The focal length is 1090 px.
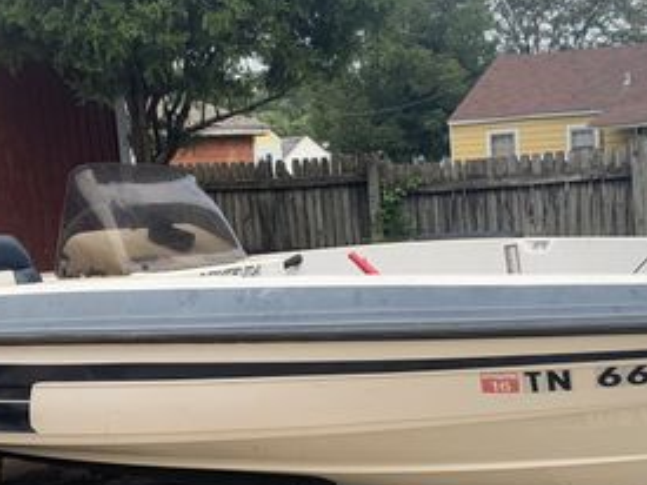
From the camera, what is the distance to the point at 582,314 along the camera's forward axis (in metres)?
2.78

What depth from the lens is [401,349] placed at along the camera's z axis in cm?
301

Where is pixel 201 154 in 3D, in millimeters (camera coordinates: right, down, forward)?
(-2773, -1986, 25673)

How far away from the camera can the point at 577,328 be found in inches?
109

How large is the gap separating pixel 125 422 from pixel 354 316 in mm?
962

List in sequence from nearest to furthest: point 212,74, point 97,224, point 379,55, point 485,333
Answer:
point 485,333 < point 97,224 < point 212,74 < point 379,55

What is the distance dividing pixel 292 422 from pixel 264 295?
40 centimetres

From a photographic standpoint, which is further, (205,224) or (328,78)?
(328,78)

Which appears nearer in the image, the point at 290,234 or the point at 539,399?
the point at 539,399

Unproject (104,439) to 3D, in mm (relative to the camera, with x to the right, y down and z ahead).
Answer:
(-726, 656, 3652)

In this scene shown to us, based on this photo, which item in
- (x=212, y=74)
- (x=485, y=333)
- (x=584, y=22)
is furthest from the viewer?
(x=584, y=22)

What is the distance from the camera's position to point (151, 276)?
13.3 feet

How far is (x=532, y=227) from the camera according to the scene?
8692 mm

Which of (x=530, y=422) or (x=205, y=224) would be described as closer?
(x=530, y=422)

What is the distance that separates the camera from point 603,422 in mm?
2943

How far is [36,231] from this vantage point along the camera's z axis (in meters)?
9.29

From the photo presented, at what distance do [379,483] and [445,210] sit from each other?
5872mm

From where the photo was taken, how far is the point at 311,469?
346 cm

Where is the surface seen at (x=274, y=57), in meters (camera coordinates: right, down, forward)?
(-0.36, -1.37, 8.39)

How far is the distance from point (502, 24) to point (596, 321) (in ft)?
179

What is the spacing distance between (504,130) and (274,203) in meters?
22.2

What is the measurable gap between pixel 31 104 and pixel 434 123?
97.4ft

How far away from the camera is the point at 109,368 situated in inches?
138
